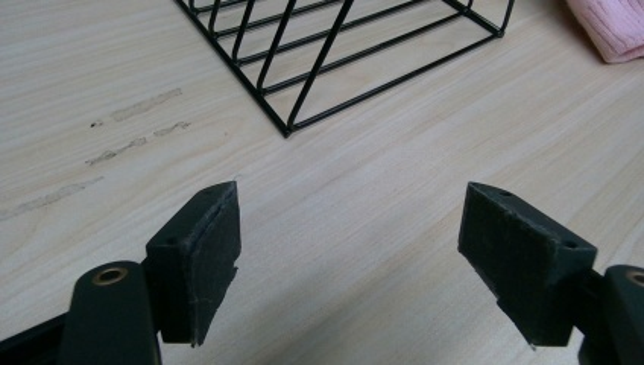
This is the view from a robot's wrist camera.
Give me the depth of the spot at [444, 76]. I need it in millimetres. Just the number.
221
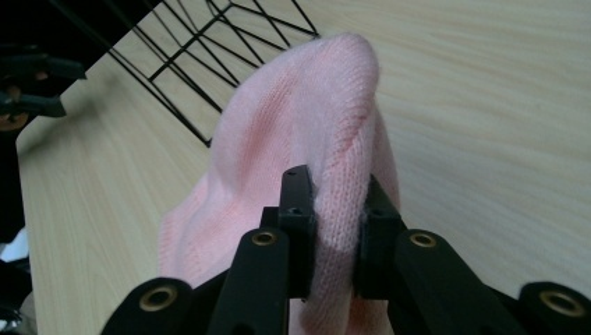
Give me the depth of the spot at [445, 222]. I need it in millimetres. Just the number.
176
